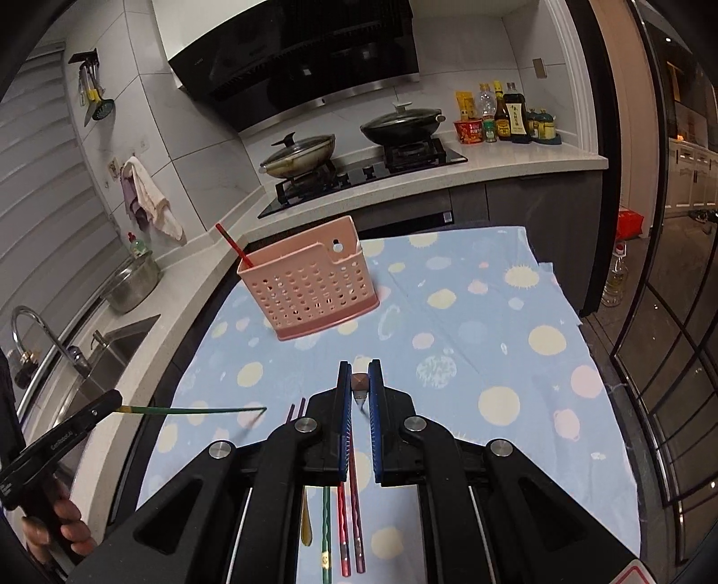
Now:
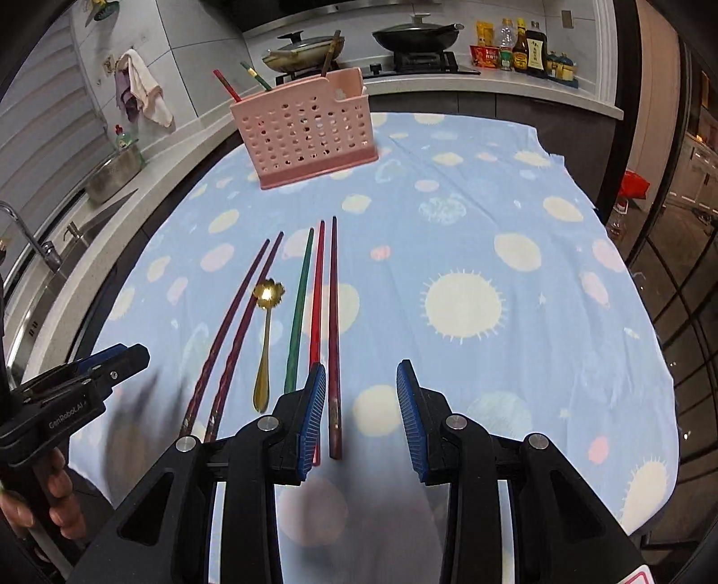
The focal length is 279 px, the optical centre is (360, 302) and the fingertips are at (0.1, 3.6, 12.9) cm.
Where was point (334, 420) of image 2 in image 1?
[359, 551]
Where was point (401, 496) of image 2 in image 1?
out of view
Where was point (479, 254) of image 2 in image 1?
[466, 416]
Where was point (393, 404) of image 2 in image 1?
[399, 537]
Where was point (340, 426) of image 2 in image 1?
[363, 554]
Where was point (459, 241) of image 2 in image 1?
[449, 404]
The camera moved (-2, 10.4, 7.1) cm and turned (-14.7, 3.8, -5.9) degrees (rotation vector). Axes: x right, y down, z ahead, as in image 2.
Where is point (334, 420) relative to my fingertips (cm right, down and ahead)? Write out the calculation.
Match in image 1: (359, 551)
Lens distortion: too large to triangulate
Depth ≈ 16.9 cm
Right of the camera ≈ -1.7 cm
Down from the camera ≈ 7.7 cm
From the fingertips = (right, down, depth) - fingertips = (-1.7, 7.7, 16.9) - (0.1, 3.6, 12.9) = (-1.8, 4.1, 4.0) cm
Is that point where the fingertips would close? no
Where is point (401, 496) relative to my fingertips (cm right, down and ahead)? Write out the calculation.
Match in image 1: out of view, so can't triangulate
Depth ≈ 13.3 cm
Right of the camera ≈ 2.4 cm
Down from the camera ≈ 11.3 cm
From the fingertips = (right, down, depth) - fingertips = (2.4, 11.3, 13.3) - (0.1, 3.6, 12.9) = (2.3, 7.7, 0.4) cm
Is that point where the fingertips would close? no
